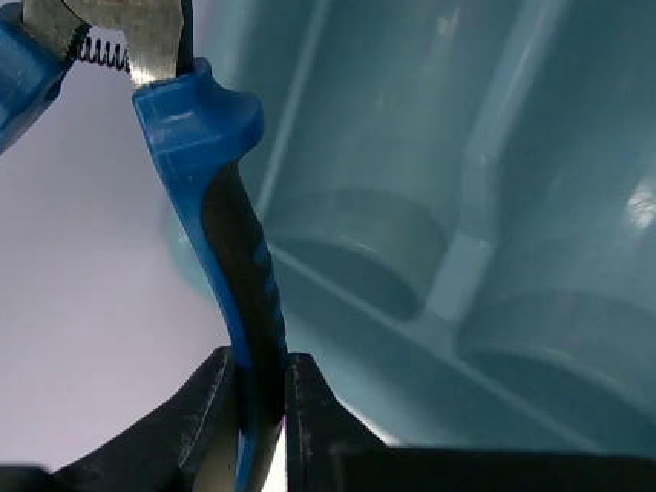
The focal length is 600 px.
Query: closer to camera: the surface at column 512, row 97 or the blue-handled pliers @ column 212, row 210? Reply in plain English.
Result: Pretty sure it's the blue-handled pliers @ column 212, row 210.
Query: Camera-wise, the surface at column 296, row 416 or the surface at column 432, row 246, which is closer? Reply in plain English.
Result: The surface at column 296, row 416 sits closer.
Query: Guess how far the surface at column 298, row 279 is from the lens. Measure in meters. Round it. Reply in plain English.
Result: The camera is 0.29 m from the surface at column 298, row 279.
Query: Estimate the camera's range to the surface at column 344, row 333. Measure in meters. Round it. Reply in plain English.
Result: Around 0.26 m.
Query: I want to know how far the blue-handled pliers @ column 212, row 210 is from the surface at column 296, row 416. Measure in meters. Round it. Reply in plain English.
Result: Roughly 0.04 m.
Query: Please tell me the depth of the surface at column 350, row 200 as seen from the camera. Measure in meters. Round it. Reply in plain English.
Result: 0.32 m, roughly.
